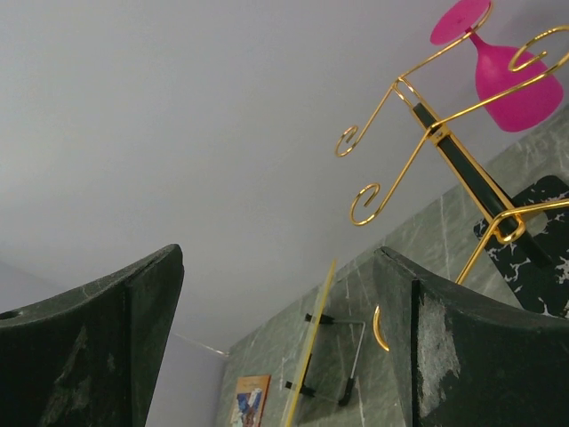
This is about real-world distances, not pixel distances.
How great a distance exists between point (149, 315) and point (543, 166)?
0.641 m

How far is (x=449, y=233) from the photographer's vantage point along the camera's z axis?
2.082 feet

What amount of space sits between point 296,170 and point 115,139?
34.3cm

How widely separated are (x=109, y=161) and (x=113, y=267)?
317 mm

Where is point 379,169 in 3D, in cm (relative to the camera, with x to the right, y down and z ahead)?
(16.9, -8.0, 67.4)

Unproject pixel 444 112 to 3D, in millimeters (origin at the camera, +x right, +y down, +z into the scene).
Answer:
(264, -170, 600)

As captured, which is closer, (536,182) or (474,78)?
(536,182)

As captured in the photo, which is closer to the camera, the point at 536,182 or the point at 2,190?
the point at 536,182

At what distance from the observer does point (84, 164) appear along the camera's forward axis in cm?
67.8

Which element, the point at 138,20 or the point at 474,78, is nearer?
the point at 138,20

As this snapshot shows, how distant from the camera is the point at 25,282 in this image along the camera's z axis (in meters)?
0.859

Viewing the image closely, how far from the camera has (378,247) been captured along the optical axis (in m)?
0.778

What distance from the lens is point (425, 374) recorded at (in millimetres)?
94

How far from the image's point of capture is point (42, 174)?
0.697 m

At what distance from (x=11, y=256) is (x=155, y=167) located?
0.494 metres

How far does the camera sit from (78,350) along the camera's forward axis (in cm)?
7.6

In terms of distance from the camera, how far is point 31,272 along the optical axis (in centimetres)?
88.5
